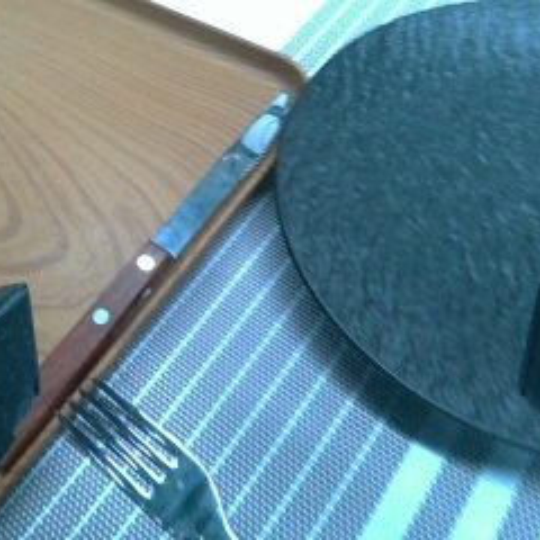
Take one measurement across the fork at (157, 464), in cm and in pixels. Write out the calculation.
Real span ≈ 2.3 cm
Edges: (127, 494), (177, 445)
Span in the image = sqrt((177 - 127)^2 + (494 - 445)^2) = 70 px
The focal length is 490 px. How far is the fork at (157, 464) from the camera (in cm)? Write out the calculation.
Distance from the camera = focal length * real span / span in the image = 490 * 2.3 / 70 = 16.1 cm
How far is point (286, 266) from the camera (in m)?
0.204
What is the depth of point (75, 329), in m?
0.185
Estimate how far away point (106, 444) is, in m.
0.176
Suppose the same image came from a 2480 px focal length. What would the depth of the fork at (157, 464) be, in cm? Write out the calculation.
Distance from the camera = focal length * real span / span in the image = 2480 * 2.3 / 70 = 81.5 cm
